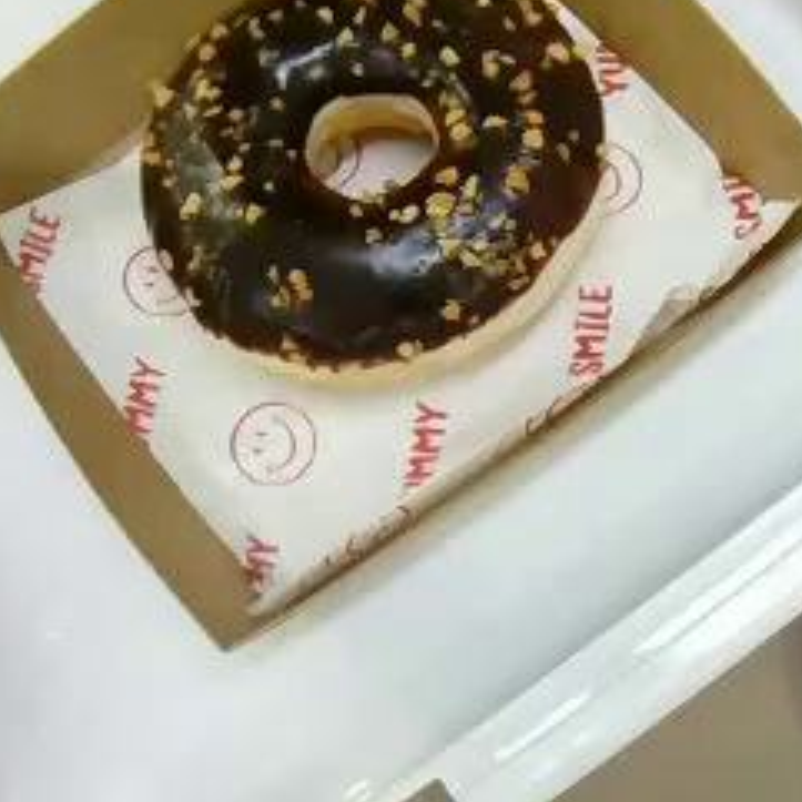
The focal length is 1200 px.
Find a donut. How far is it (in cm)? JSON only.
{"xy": [434, 44], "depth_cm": 21.6}
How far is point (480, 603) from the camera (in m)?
0.236
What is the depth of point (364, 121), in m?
0.231
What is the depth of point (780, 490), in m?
0.225
